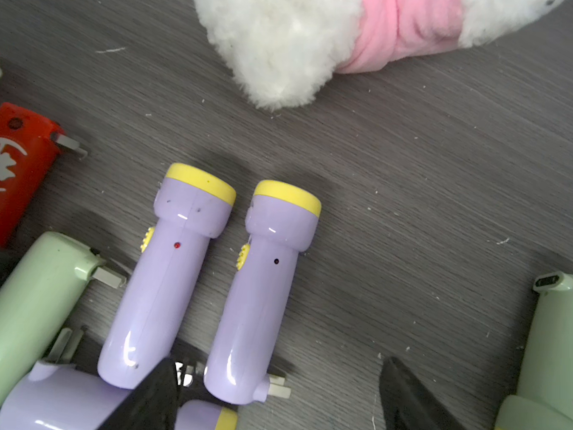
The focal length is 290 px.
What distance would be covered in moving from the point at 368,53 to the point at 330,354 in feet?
0.599

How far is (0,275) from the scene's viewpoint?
164 millimetres

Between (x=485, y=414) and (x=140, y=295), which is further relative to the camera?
(x=485, y=414)

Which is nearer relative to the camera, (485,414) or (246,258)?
(246,258)

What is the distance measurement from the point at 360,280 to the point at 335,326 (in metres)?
0.035

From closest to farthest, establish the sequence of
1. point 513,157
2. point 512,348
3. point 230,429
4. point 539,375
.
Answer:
point 230,429
point 539,375
point 512,348
point 513,157

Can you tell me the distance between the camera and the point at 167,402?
86mm

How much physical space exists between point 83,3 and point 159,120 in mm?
120

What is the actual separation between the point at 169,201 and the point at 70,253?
6.5cm

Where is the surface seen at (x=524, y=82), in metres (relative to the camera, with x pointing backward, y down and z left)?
(-0.253, -0.111, -0.214)

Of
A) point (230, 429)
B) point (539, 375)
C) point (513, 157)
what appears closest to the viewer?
point (230, 429)

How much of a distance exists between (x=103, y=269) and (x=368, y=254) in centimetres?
17.7

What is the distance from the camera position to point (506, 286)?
0.710 feet

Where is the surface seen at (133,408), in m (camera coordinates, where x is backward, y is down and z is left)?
(-0.072, 0.045, 0.038)

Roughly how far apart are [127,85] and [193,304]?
0.544 feet

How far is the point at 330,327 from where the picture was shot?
7.90 inches

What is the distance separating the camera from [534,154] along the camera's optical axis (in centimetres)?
24.0

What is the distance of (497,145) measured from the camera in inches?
9.41

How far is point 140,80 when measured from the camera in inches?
8.80

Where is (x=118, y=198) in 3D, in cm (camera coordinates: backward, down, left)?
(-20.5, -1.1, 12.1)

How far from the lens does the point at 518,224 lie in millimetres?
227

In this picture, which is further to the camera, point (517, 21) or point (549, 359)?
point (549, 359)

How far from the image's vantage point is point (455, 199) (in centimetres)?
22.6
